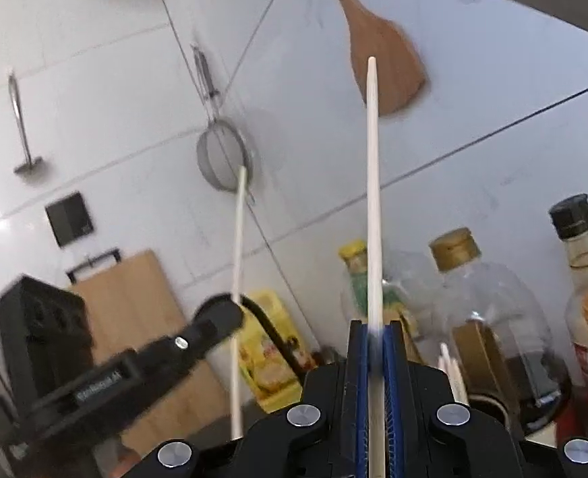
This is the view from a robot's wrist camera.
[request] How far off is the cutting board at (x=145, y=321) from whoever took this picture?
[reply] Approximately 777 millimetres.
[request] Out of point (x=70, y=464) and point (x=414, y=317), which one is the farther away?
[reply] Point (x=414, y=317).
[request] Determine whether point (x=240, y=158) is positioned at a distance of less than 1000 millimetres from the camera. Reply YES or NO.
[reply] YES.
